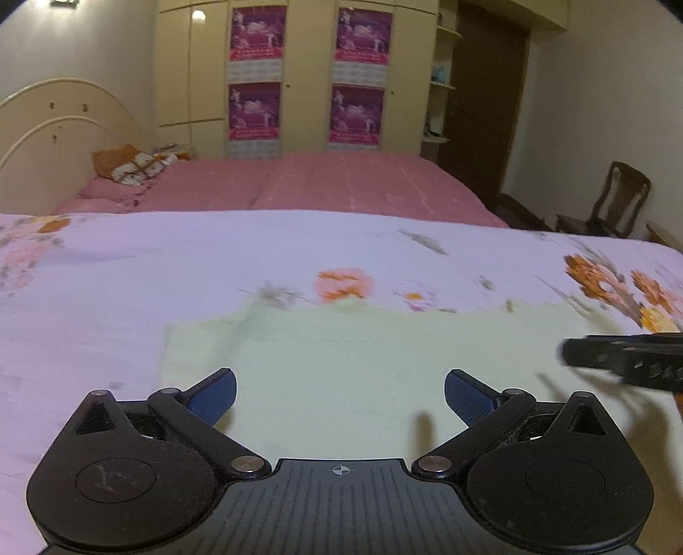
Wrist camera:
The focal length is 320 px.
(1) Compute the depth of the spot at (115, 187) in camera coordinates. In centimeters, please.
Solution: The spot at (115, 187) is at a depth of 118.6 centimeters.
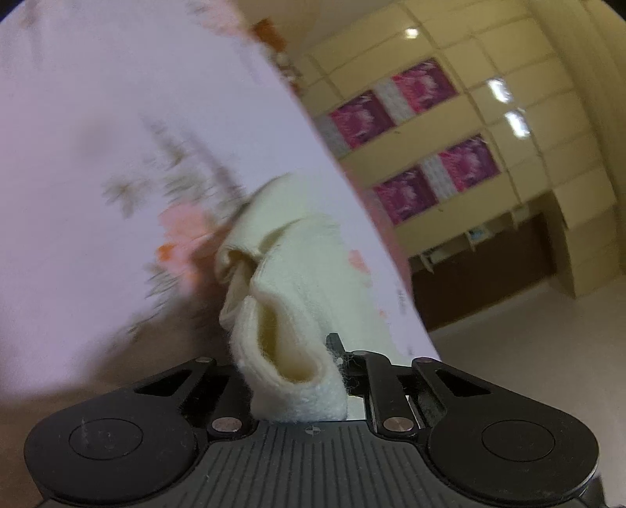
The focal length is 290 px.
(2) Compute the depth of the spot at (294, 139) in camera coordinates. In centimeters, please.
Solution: The spot at (294, 139) is at a depth of 32.4 centimeters.
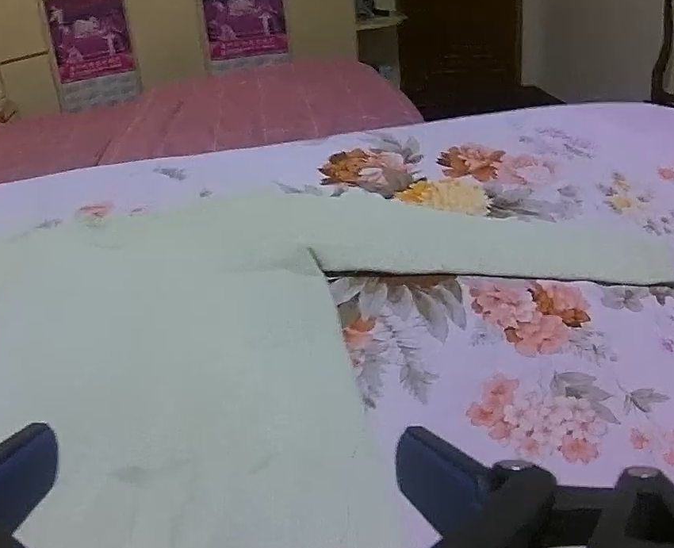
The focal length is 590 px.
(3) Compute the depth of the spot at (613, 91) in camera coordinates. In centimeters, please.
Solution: The spot at (613, 91) is at a depth of 301.2 centimeters.
